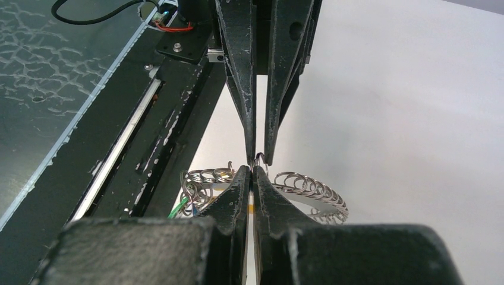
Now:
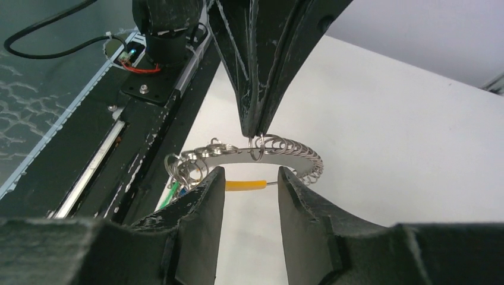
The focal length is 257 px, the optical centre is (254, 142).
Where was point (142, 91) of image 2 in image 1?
[176, 49]
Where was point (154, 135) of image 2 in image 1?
[189, 92]
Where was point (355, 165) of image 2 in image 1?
[401, 120]
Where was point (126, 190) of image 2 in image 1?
[164, 144]
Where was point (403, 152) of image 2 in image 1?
[461, 106]
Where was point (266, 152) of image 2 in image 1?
moved
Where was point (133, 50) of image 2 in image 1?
[166, 12]
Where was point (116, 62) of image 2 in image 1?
[150, 23]
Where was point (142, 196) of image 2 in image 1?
[179, 151]
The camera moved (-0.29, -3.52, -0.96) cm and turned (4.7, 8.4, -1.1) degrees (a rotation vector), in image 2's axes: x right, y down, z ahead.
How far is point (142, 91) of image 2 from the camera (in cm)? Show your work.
Match in image 1: (176, 49)
Lens distortion: small
Corrected for the turn = (176, 49) rotated by (-4.7, -8.4, 1.1) degrees = (137, 66)
Parallax in y = 66 - 91 = -25 px
Pixels from centre = 66 - 142 = -76 px
Depth = (focal length · move down - pixels from centre · move ahead) / parallax = (257 · (-3.52) - (-76) · (-0.96)) / (-25) = (-904.64 - 72.96) / (-25) = -977.6 / (-25) = 39.1 cm
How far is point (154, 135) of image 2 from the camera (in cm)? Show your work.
Match in image 1: (189, 92)
Lens distortion: small
Corrected for the turn = (189, 92) rotated by (-4.7, -8.4, 1.1) degrees = (149, 110)
Parallax in y = 110 - 135 = -25 px
Pixels from centre = 110 - 142 = -32 px
Depth = (focal length · move down - pixels from centre · move ahead) / parallax = (257 · (-3.52) - (-32) · (-0.96)) / (-25) = (-904.64 - 30.72) / (-25) = -935.36 / (-25) = 37.4 cm
